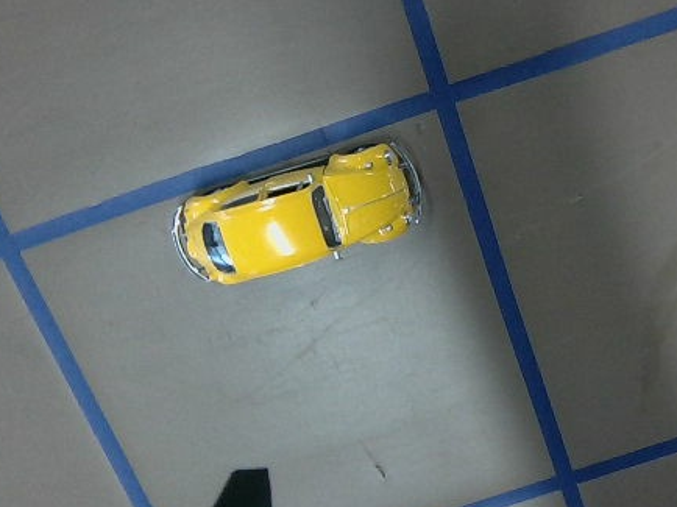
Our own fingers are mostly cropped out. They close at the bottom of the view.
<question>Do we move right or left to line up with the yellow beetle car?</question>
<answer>left</answer>
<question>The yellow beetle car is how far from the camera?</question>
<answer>0.339m</answer>
